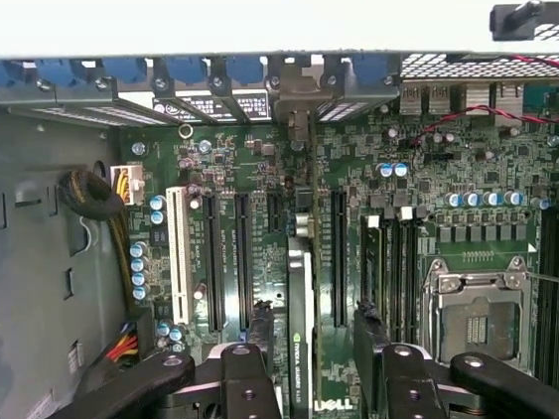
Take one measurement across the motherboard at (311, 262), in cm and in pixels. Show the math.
Real size ≈ 27.2 cm
Opposite edges: (132, 277), (541, 243)
Size in pixels = sqrt((541 - 132)^2 + (277 - 243)^2) = 410 px
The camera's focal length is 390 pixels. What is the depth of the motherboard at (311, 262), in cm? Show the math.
Depth = focal length * real size / size in pixels = 390 * 27.2 / 410 = 25.9 cm
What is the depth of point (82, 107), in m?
0.15
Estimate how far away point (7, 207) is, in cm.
15.2
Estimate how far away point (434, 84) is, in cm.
22.5
